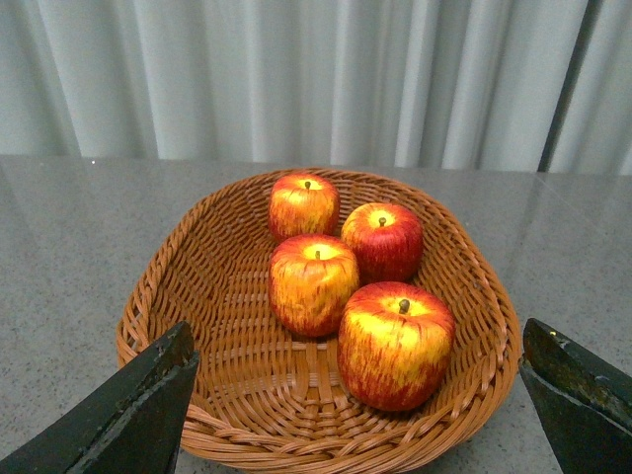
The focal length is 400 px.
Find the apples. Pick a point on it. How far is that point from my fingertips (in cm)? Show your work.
Where the fingertips would meet: pixel (355, 314), depth ~ 10.2 cm
Apples: pixel (395, 341), depth ~ 20.3 cm
Forward = object depth - fingertip depth = 20.3 - 10.2 = 10.1 cm
Right of the fingertips ~ 3.1 cm
Down from the fingertips ~ 3.2 cm
Straight-line distance = sqrt(forward**2 + right**2 + down**2) = sqrt(10.1**2 + 3.1**2 + 3.2**2) = 11.0 cm
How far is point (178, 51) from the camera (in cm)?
59.6
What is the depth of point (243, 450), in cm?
16.2
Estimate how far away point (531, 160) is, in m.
0.653
